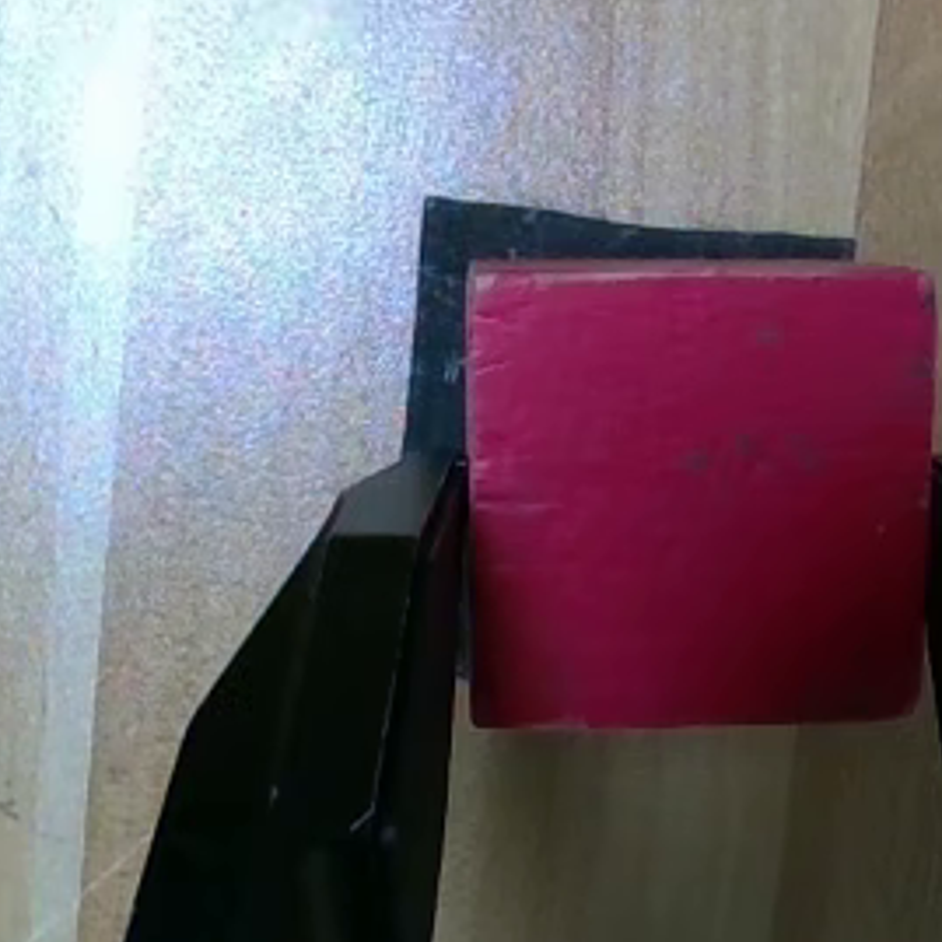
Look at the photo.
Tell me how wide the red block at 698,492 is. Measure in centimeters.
3.8cm
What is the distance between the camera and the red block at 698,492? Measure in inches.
4.5in
